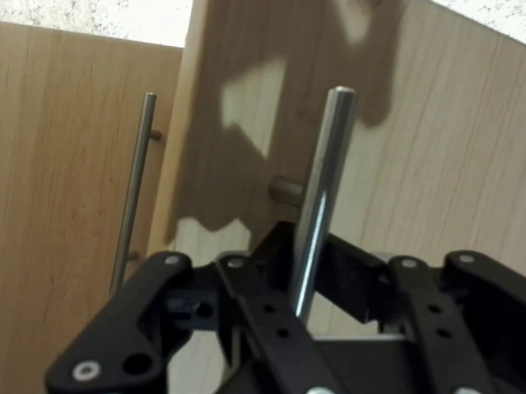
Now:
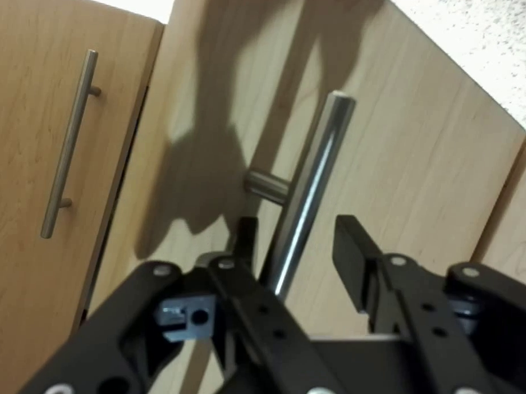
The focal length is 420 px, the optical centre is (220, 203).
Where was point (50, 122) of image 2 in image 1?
[111, 172]
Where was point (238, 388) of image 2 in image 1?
on the gripper
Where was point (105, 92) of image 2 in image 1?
[165, 135]
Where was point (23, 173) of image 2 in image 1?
[87, 227]
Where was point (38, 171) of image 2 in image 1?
[102, 224]
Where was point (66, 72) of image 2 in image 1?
[124, 119]
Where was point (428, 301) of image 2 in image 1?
on the gripper
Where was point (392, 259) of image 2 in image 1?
on the gripper
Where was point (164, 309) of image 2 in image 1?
on the gripper
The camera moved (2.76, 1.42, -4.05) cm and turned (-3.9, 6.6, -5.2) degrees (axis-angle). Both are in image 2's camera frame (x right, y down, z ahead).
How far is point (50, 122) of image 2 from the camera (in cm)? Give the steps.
Match in image 1: (111, 172)
Lens distortion: small
Corrected for the turn = (111, 172) rotated by (3.9, -6.6, 5.2) degrees = (61, 129)
Parallax in x = 61 - 50 = 11 px
Pixels from centre = 61 - 220 = -159 px
Depth = (focal length * move right - pixels from centre * move ahead) / parallax = (420 * 2.76 - (-159) * (-4.05)) / 11 = (1159.2 - 643.95) / 11 = 515.25 / 11 = 46.8 cm
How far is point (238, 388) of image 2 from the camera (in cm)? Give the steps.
Match in image 1: it moves with the camera, so can't triangulate
Depth ≈ 8.2 cm
